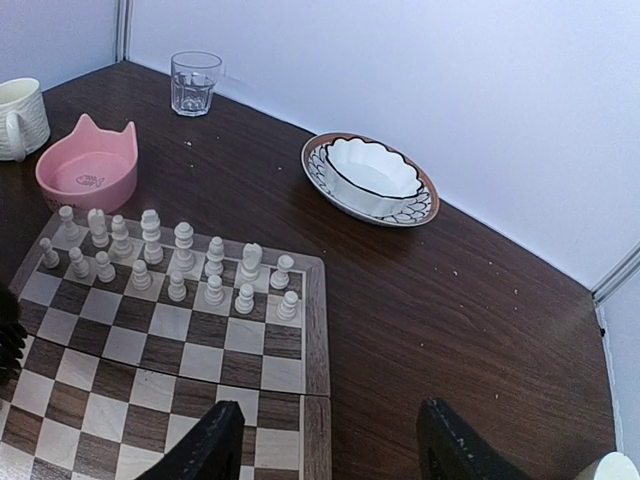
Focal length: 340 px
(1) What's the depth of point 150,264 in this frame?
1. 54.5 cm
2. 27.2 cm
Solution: 2
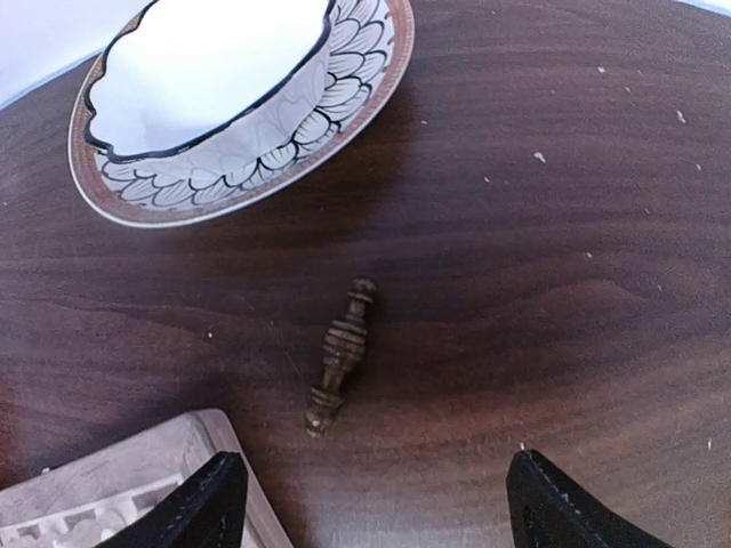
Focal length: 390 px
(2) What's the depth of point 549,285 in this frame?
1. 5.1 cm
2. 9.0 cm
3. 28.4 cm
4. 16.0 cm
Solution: 4
